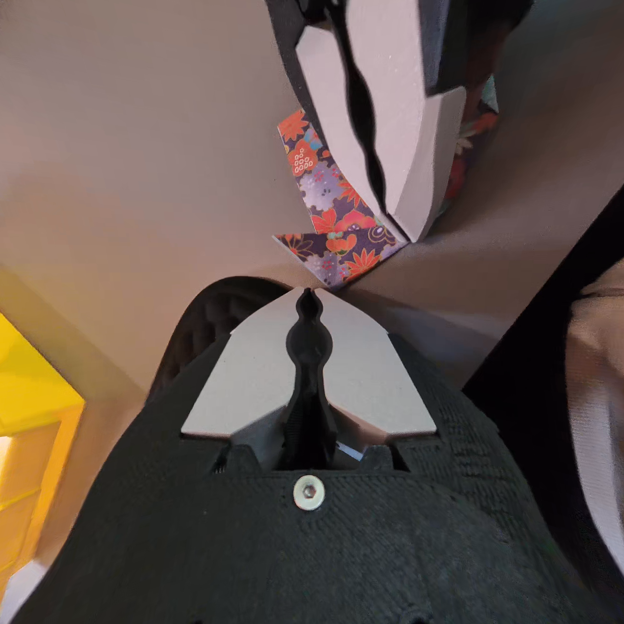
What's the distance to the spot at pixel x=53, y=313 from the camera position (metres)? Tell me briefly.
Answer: 0.241 m, roughly.
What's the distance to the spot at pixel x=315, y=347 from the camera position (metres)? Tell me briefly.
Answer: 0.131 m, roughly.
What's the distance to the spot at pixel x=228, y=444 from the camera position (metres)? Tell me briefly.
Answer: 0.062 m, roughly.
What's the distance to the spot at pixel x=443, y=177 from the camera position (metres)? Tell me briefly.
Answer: 0.096 m, roughly.
